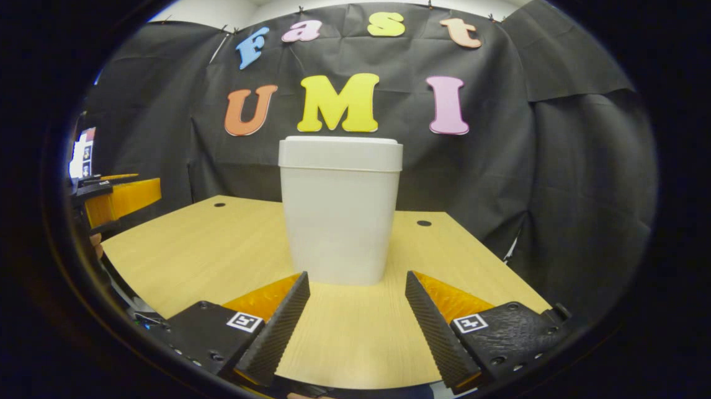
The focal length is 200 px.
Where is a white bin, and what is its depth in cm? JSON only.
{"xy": [338, 169], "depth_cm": 28.7}
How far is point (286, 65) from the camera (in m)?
0.741
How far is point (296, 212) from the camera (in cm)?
31.0
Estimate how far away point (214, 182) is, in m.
0.860
